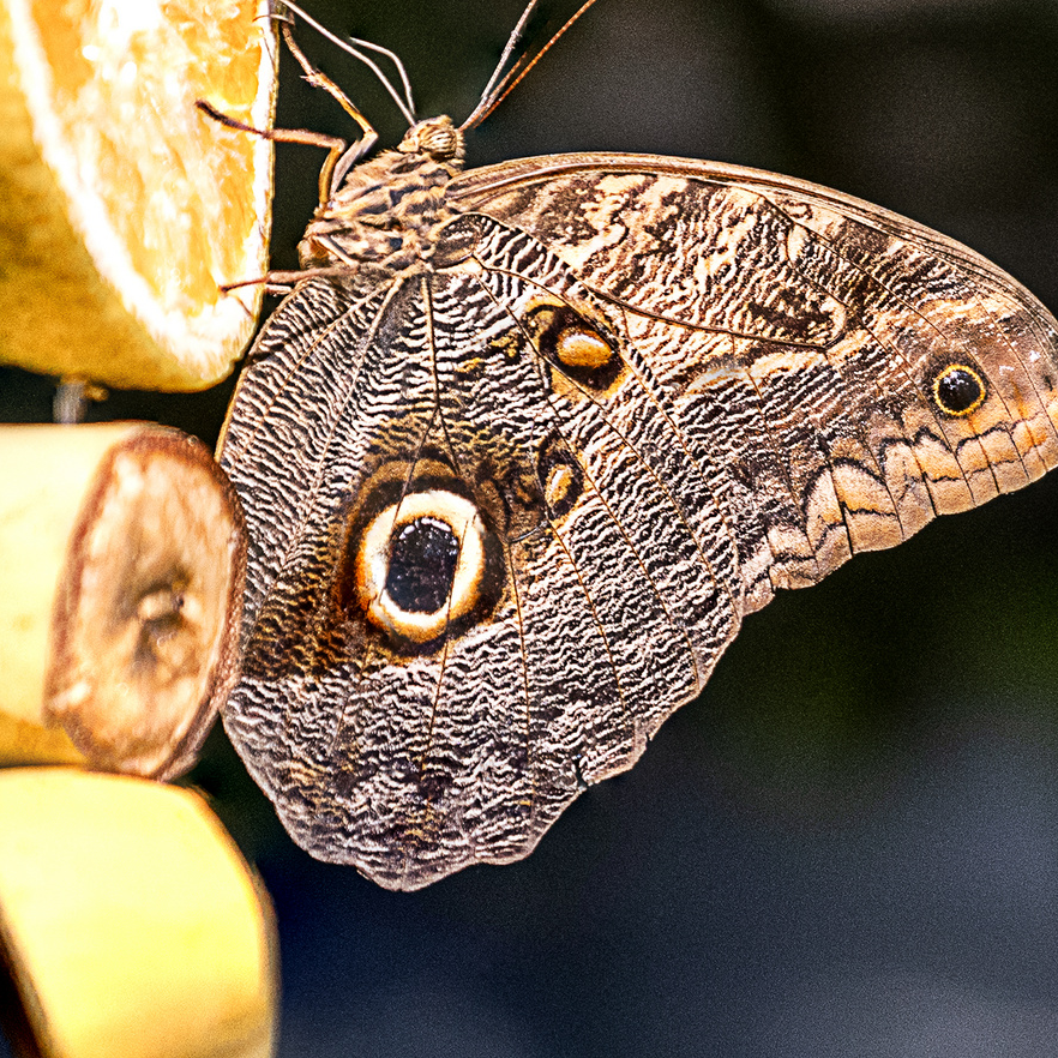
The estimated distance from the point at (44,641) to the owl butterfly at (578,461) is 68 mm.
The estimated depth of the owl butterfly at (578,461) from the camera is 148 mm.
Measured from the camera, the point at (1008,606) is 178 mm away.
